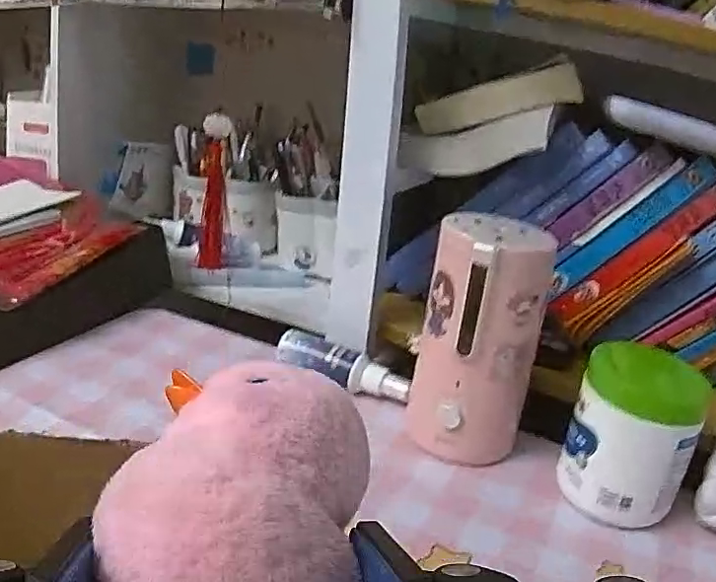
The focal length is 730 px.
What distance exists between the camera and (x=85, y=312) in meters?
0.643

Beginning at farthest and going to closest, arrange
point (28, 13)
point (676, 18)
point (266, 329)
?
point (28, 13) > point (266, 329) > point (676, 18)

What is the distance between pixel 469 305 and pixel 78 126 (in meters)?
0.571

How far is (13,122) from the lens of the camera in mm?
879

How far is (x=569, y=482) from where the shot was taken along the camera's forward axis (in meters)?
0.489

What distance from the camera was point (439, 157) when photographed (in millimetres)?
608

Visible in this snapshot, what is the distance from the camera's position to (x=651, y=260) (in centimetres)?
59.1

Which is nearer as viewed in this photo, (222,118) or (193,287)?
(222,118)

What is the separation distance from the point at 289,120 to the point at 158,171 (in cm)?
18.0

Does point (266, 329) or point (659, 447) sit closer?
point (659, 447)

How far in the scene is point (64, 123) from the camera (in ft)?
2.652

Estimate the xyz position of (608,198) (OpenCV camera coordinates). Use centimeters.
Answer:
(21.4, -8.0, 59.9)

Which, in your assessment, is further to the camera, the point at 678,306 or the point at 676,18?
the point at 678,306

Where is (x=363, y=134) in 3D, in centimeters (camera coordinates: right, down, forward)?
(0.7, -12.4, 57.9)

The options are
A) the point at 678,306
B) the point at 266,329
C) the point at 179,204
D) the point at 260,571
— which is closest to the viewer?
the point at 260,571

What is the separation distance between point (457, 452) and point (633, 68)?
360 mm

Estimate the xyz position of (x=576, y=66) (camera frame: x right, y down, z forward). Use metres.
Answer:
(0.197, -0.197, 0.609)

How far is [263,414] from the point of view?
5.13 inches

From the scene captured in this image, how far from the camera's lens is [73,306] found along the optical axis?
0.628 m

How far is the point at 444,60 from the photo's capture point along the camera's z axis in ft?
2.125

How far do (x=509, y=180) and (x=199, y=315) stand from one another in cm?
32.8

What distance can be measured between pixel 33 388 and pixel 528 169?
0.453m

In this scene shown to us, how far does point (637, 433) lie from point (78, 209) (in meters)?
0.582
